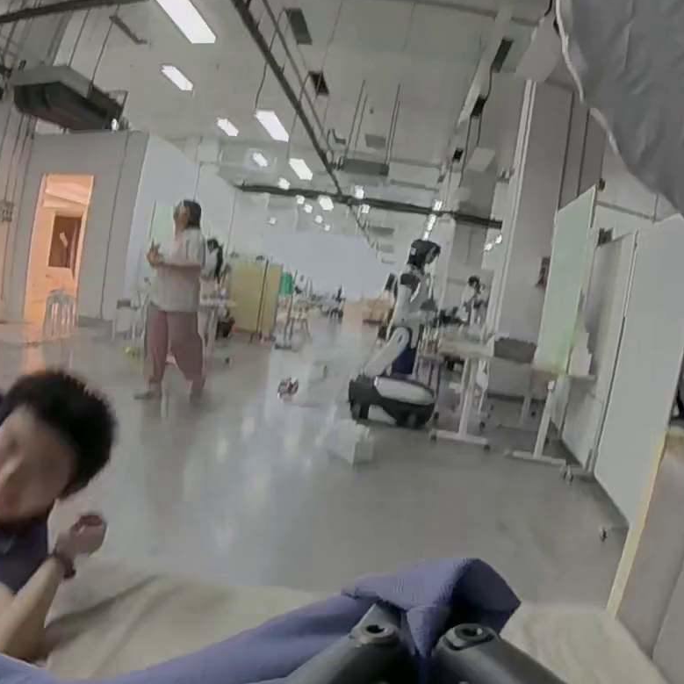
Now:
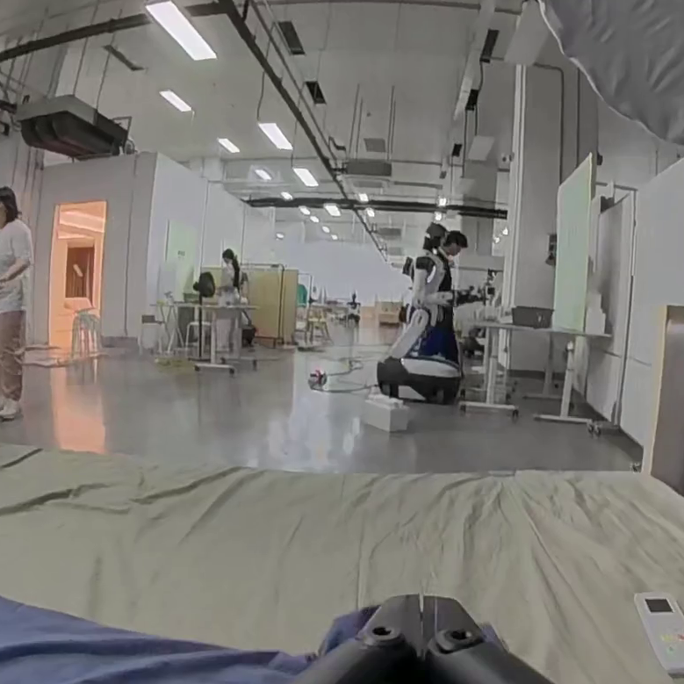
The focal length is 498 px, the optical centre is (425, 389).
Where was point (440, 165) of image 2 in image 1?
[439, 168]
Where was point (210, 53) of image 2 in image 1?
[209, 36]
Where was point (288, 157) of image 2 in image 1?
[285, 146]
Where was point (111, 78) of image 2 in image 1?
[110, 50]
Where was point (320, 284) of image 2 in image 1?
[307, 275]
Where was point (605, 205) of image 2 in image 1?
[603, 238]
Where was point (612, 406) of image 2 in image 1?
[588, 452]
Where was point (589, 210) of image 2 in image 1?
[586, 243]
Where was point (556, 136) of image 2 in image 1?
[560, 155]
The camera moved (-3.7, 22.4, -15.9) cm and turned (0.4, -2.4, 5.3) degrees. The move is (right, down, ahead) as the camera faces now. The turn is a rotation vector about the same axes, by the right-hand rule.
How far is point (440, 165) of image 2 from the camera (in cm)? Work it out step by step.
In image 1: (439, 168)
Lens distortion: too large to triangulate
Estimated depth ≈ 732.7 cm
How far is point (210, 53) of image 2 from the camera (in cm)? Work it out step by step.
In image 1: (209, 36)
Lens distortion: too large to triangulate
Estimated depth ≈ 401.0 cm
